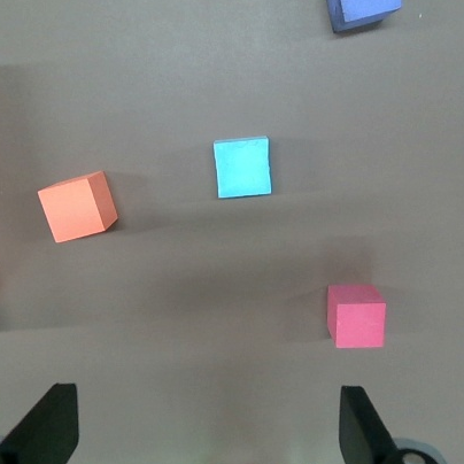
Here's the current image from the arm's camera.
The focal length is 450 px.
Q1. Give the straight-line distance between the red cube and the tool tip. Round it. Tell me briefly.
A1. Approximately 40 cm.

